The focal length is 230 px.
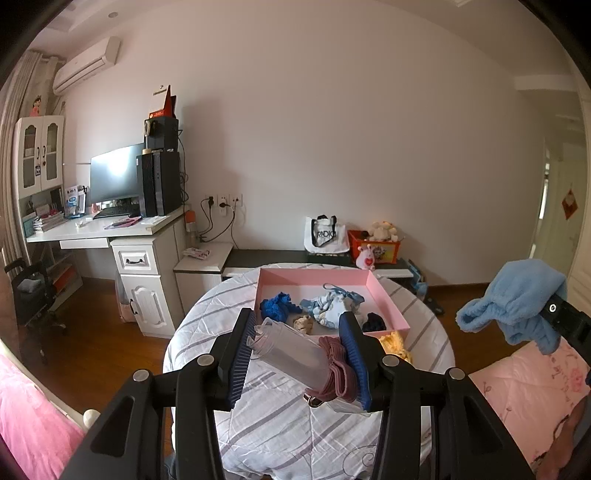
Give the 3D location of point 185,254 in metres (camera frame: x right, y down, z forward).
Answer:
(-0.757, -0.021, 1.439)

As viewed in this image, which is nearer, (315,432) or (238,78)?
(315,432)

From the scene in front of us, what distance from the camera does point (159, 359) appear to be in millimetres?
1148

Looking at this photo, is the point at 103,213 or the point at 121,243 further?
the point at 103,213

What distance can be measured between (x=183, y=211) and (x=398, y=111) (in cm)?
173.7

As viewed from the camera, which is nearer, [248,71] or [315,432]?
[315,432]

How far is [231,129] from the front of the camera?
4.429 feet

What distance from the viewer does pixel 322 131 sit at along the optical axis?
1.416m

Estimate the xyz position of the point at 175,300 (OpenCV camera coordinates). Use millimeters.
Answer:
(-788, 272, 1338)

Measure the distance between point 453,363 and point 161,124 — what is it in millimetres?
1684

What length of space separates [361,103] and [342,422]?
176.2 cm

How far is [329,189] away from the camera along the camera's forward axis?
1.591 metres

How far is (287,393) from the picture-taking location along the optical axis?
32.4 cm

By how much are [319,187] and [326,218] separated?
23.4 cm

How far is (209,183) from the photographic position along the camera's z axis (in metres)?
1.484

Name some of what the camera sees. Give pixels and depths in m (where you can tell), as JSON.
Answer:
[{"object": "clear plastic pouch", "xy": [291, 354]}, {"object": "mauve strap", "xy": [338, 373], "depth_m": 0.085}, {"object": "dark blue cloth", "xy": [277, 306], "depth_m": 0.465}, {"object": "round counter", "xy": [258, 424], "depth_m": 0.270}]

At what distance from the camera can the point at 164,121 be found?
1.041 m

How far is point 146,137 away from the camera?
1.037 meters
